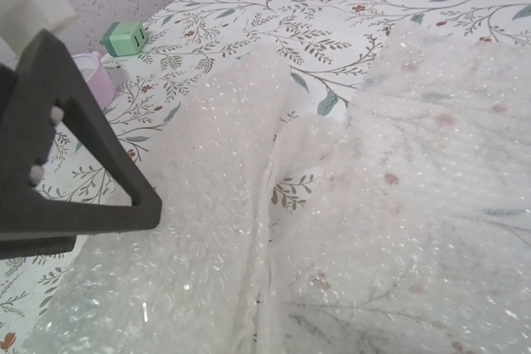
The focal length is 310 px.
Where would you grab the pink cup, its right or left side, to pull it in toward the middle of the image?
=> Right
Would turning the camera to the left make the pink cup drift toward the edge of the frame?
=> No
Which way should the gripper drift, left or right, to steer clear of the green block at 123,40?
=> Right
